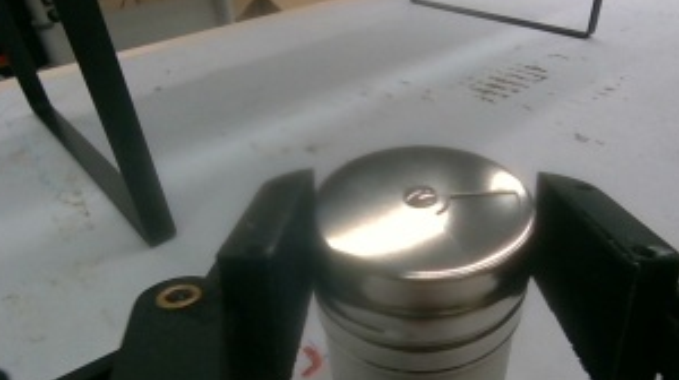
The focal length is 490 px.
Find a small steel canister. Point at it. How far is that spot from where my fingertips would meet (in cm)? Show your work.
Where the fingertips would meet: at (421, 221), depth ≈ 11.2 cm
Small steel canister: at (426, 216), depth ≈ 8.2 cm
Ahead = object depth - fingertip depth = 8.2 - 11.2 = -3.0 cm
Right of the fingertips ≈ -0.2 cm
Down from the fingertips ≈ -0.3 cm
Distance = sqrt(ahead^2 + right^2 + down^2) = sqrt((-3.0)^2 + (-0.2)^2 + (-0.3)^2) = 3.0 cm
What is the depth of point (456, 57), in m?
0.373
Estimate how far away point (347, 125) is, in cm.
28.4
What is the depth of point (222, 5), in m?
1.715
